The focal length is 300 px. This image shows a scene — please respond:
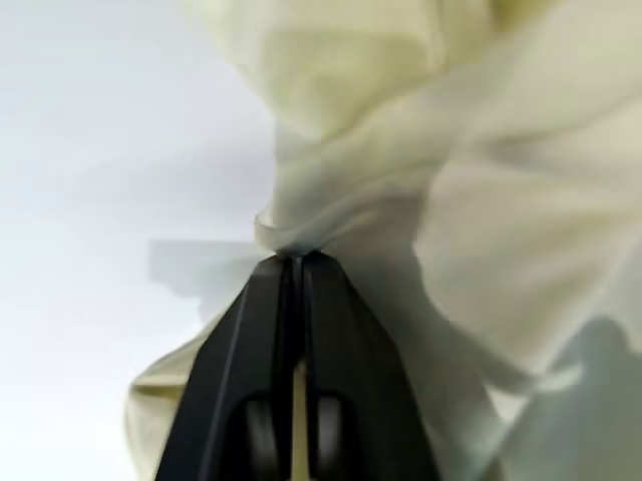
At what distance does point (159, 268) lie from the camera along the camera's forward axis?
0.11 m

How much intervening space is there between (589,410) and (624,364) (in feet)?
0.06

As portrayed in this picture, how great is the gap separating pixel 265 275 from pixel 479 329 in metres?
0.06

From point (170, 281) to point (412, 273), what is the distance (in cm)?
8.5

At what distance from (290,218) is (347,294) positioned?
35mm

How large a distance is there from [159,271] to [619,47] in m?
0.17

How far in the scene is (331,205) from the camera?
88 millimetres

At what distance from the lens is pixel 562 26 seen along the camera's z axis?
88 millimetres

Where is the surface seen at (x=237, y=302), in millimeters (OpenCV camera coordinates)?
(-19, 11, 68)

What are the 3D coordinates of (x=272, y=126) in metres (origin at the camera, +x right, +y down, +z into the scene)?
(-0.016, -0.041, 0.097)

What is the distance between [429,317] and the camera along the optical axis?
8.0 cm

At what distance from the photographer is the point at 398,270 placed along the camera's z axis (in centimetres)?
8.3

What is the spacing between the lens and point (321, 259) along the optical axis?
0.250 ft

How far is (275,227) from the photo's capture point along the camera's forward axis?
9.7cm

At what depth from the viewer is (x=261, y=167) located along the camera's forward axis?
3.90 inches

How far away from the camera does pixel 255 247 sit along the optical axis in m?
0.10

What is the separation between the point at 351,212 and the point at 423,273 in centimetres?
2.6

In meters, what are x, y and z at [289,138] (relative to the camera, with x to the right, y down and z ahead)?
(-0.010, -0.036, 0.094)
